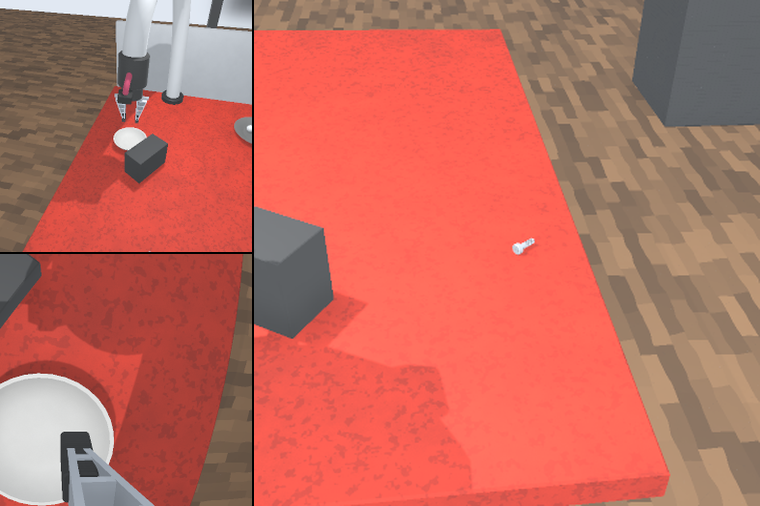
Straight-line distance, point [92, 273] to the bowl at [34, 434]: 12.9 centimeters.
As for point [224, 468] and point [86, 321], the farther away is point [224, 468].
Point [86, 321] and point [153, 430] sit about 10.6 centimeters from each other.
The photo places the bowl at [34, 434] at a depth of 23.8 centimeters.
